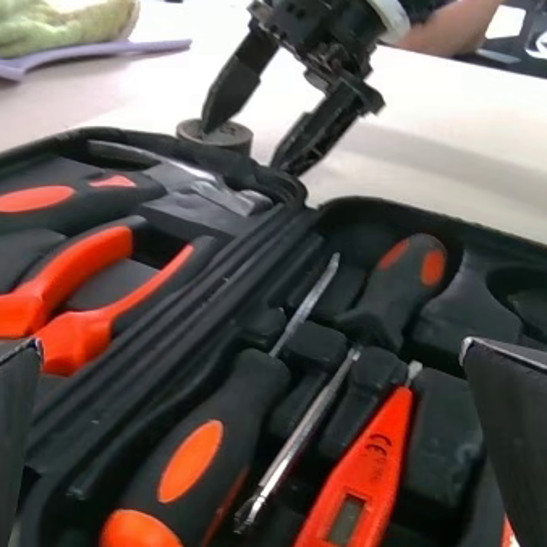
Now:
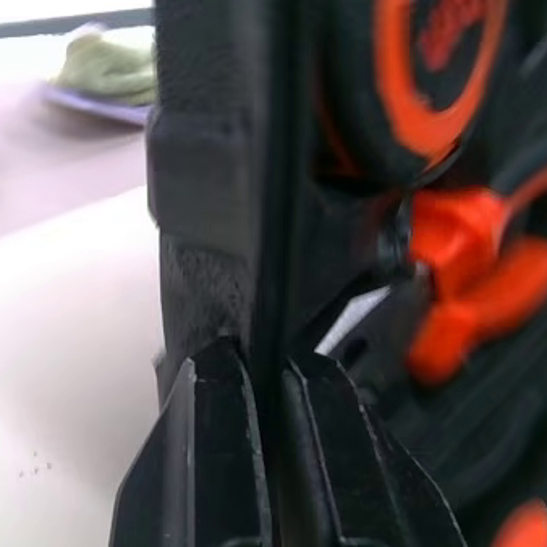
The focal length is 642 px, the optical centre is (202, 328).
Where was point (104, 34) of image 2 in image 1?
out of view
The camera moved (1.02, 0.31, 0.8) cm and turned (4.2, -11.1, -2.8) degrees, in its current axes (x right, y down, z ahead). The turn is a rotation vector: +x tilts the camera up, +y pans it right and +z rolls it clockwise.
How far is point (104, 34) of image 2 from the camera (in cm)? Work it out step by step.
Match in image 1: out of view, so can't triangulate
Depth by eye ≈ 49.3 cm
